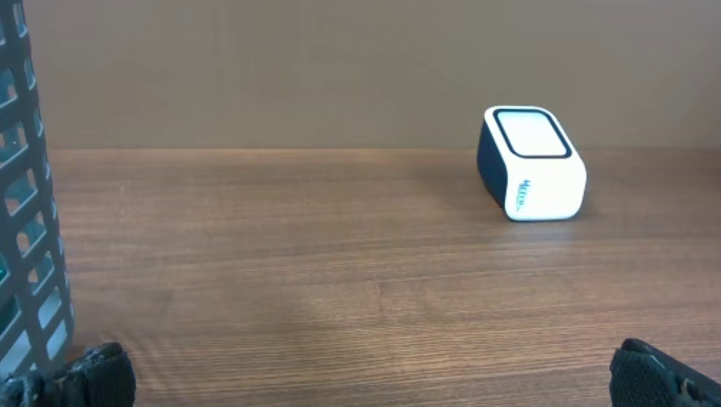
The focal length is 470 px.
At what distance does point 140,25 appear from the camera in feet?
1.723

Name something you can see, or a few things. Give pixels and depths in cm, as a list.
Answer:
- scanner [532, 161]: 47.0 cm

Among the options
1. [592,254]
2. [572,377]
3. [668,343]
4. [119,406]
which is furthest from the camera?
[592,254]

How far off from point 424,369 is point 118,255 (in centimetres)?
27.3

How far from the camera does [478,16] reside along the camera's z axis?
0.560m

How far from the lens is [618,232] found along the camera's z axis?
1.555 feet

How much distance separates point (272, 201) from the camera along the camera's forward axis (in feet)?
1.618

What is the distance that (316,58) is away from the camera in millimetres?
565

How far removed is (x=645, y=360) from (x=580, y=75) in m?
0.620

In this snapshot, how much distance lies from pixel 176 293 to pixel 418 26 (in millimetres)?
404

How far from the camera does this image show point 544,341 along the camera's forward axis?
0.339 metres

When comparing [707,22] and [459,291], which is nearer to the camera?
[459,291]

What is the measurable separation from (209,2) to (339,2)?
0.146 metres

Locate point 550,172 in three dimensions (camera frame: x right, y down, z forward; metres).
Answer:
(0.193, -0.031, 0.465)

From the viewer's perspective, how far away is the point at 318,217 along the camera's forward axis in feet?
1.551

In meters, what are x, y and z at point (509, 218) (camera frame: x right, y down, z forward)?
(0.159, 0.016, 0.488)

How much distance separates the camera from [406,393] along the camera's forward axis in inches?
11.66

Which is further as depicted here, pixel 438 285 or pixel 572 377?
pixel 438 285
